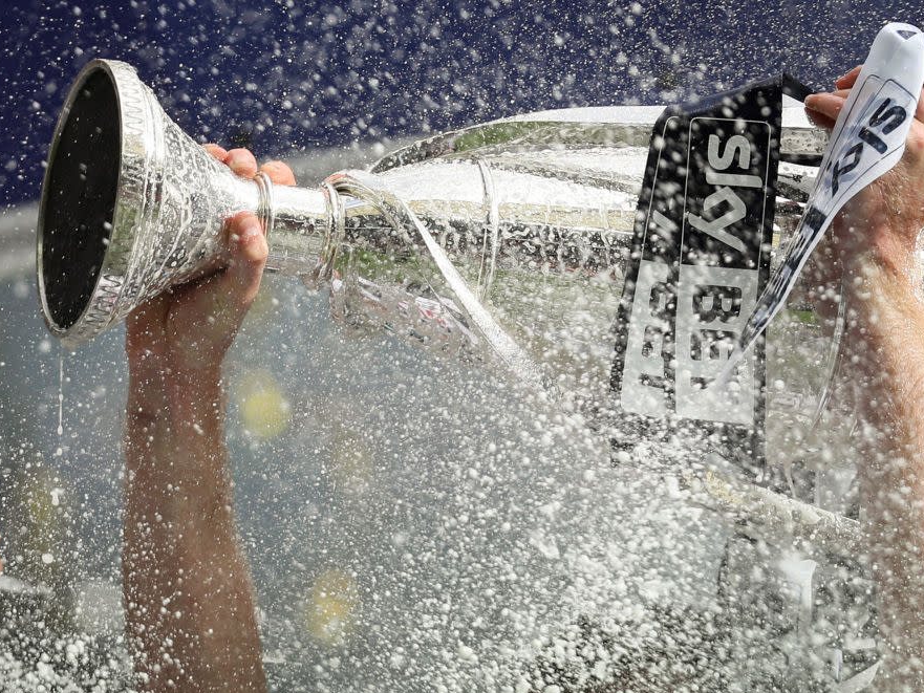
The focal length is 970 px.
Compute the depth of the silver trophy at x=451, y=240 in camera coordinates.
66.5 centimetres.
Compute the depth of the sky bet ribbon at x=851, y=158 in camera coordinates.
58.2 centimetres.
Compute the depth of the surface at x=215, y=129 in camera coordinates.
86.2 centimetres.
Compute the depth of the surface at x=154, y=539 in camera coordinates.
87.4 centimetres.
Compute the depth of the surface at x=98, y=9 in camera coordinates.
86.3 centimetres.
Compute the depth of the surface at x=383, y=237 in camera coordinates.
66.1 centimetres.
